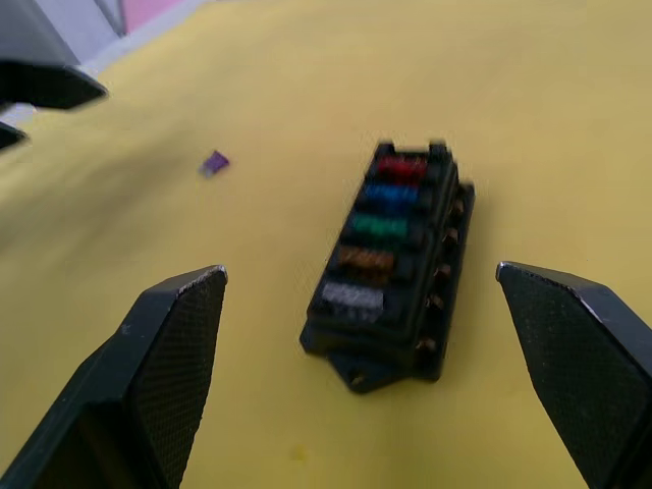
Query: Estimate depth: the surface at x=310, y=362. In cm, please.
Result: Roughly 14.5 centimetres.
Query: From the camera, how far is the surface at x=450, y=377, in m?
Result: 0.128 metres, roughly.
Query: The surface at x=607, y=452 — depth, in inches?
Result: Close to 2.5 inches.
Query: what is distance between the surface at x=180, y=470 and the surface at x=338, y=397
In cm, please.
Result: Roughly 7.1 centimetres in a straight line.
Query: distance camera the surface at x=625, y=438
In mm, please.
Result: Somewhere near 60 millimetres.
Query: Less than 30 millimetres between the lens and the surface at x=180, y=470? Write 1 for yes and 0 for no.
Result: 0
